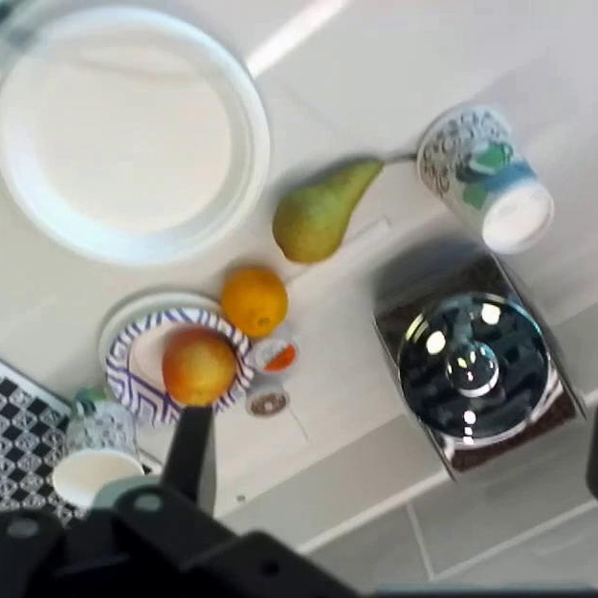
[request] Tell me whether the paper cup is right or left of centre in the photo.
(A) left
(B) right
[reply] (B) right
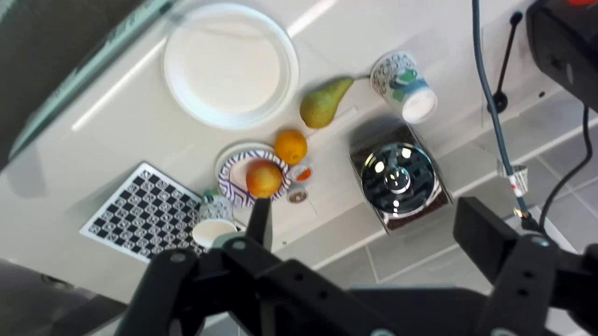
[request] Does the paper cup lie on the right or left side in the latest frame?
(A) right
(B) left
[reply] (A) right
